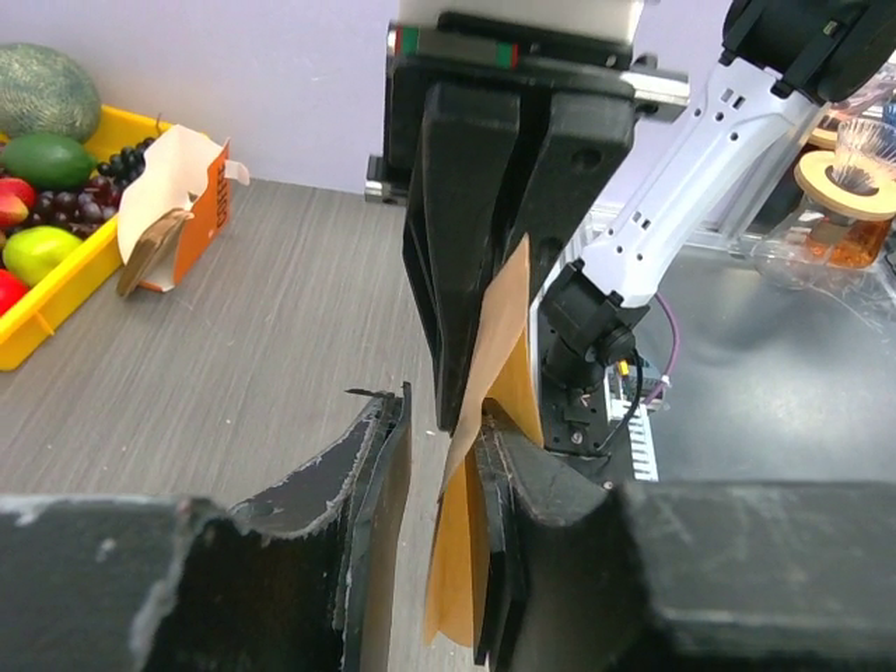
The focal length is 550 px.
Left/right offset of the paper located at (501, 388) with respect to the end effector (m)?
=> 0.016 m right
